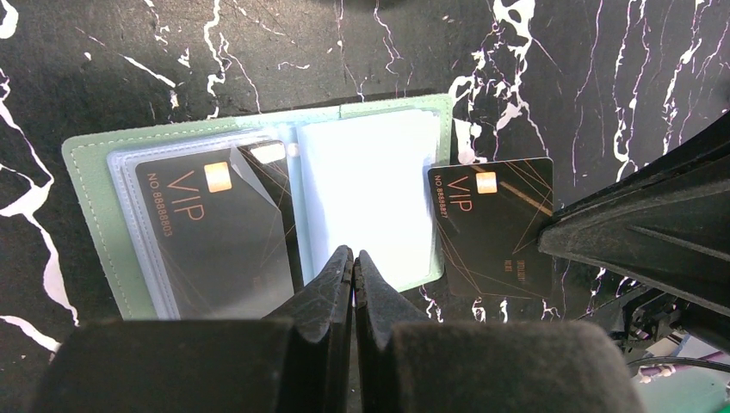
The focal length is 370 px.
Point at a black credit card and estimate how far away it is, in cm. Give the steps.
Location: (492, 197)
Edge pixels: (438, 228), (541, 228)
Apparent size = 541 - 438 = 103 px
True size ≈ 4.8 cm
Distance = focal length × true size / apparent size = 370 × 4.8 / 103 = 17.2 cm
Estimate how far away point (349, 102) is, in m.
0.17
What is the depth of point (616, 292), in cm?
32.7
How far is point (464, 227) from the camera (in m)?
0.19
